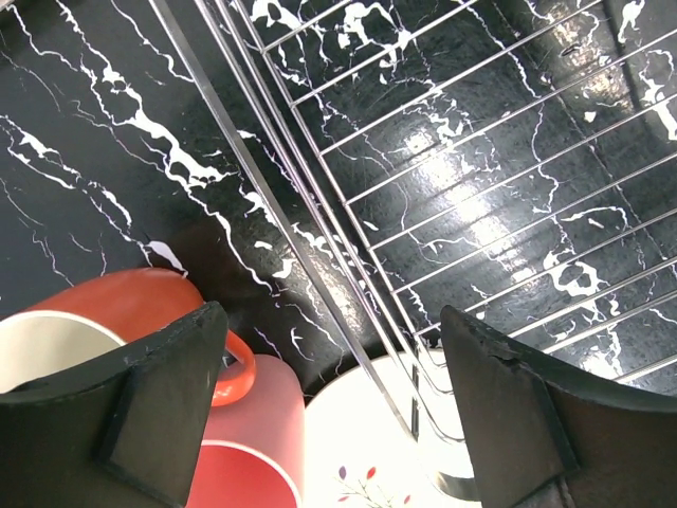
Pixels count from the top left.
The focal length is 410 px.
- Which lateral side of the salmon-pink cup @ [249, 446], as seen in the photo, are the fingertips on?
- Right
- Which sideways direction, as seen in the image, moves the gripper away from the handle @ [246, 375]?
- Right
